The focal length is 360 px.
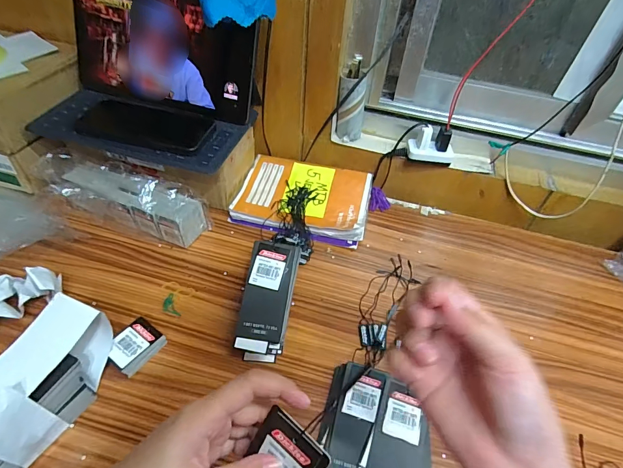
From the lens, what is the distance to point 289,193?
58.6 cm

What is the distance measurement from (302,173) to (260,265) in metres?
0.245

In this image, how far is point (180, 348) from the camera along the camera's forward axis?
0.427 metres

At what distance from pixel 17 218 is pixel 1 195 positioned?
0.062 m

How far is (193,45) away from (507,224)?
1.867 ft

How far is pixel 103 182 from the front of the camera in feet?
1.682

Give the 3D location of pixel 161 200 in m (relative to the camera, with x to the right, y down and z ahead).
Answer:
(-0.198, -0.044, 0.486)

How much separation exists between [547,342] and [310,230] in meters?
0.343

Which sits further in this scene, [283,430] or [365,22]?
[365,22]

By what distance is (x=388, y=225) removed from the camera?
1.886 ft

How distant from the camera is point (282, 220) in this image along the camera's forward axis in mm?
547

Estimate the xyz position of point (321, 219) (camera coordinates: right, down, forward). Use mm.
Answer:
(17, -23, 553)

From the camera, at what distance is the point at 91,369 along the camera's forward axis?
1.252ft

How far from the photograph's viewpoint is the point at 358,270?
1.684 ft

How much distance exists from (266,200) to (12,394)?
0.374 meters

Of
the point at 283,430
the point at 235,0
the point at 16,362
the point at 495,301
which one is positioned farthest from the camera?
the point at 495,301

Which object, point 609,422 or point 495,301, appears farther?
point 495,301

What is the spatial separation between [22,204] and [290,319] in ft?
1.365

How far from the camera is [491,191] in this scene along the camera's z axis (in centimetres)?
57.9

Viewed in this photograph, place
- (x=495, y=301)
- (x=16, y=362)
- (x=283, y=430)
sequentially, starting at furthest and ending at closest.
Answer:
(x=495, y=301)
(x=16, y=362)
(x=283, y=430)

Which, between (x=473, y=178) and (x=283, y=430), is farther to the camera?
(x=473, y=178)

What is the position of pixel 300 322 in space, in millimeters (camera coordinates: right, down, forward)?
(-13, 109, 451)

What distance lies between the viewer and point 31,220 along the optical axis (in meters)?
0.514
